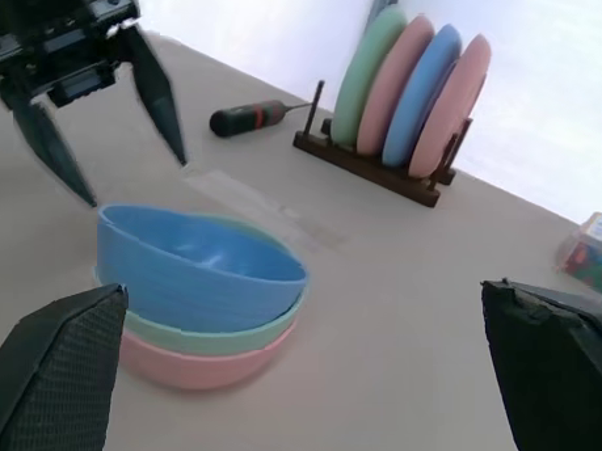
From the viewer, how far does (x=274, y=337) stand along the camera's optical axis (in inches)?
12.16

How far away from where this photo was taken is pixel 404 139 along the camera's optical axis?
2.122 ft

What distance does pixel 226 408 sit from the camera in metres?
0.317

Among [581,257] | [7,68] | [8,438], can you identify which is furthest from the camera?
[581,257]

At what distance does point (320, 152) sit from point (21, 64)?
493 millimetres

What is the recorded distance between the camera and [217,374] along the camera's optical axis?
0.302 m

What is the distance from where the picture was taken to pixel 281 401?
0.336 metres

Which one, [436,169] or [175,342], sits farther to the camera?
[436,169]

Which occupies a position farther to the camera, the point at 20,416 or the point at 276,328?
the point at 276,328

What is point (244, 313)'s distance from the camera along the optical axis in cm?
28.0

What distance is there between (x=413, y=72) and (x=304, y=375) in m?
0.398

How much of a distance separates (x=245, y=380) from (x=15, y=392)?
0.295 metres

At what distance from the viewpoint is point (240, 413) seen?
317 mm

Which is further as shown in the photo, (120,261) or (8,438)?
(120,261)

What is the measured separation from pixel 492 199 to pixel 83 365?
75.9cm

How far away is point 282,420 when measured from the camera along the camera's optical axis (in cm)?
32.4

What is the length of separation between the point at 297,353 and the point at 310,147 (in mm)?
401

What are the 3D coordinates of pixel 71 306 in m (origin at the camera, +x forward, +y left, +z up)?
(0.080, 0.037, -0.013)

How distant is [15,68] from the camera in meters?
0.257

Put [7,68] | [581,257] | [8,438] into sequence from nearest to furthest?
1. [8,438]
2. [7,68]
3. [581,257]

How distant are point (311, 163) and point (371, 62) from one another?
0.487 feet

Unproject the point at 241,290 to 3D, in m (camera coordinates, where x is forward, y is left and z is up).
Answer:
(0.271, 0.031, -0.034)

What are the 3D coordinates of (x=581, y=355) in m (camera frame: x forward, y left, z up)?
(0.071, -0.037, -0.018)
